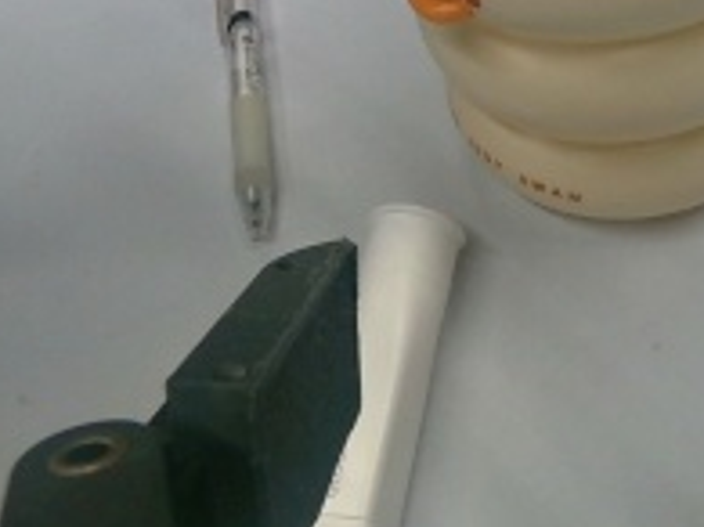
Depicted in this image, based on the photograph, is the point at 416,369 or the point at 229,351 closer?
the point at 229,351

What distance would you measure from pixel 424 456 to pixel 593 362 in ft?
0.156

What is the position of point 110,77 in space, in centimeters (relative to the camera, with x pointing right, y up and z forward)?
(-8.6, 6.8, 31.0)

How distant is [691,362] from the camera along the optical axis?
179 mm

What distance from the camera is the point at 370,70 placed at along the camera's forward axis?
0.879 ft

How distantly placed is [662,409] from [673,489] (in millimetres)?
19

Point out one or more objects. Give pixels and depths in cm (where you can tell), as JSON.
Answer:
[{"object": "clear pen", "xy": [243, 88]}, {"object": "white tube", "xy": [395, 373], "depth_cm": 18.5}]

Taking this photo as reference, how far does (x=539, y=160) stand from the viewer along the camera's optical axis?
0.188 m

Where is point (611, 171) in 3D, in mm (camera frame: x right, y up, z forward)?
(62, 22, 180)

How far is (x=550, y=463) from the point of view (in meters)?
0.180

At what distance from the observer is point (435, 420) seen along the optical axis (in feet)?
0.645

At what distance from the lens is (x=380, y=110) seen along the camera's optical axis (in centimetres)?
25.7

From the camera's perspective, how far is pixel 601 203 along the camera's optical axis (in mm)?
190

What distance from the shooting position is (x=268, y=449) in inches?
2.98

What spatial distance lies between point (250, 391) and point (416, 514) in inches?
4.92

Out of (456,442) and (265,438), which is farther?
(456,442)

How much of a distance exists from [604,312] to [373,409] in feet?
0.209

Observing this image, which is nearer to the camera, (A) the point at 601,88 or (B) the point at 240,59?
(A) the point at 601,88
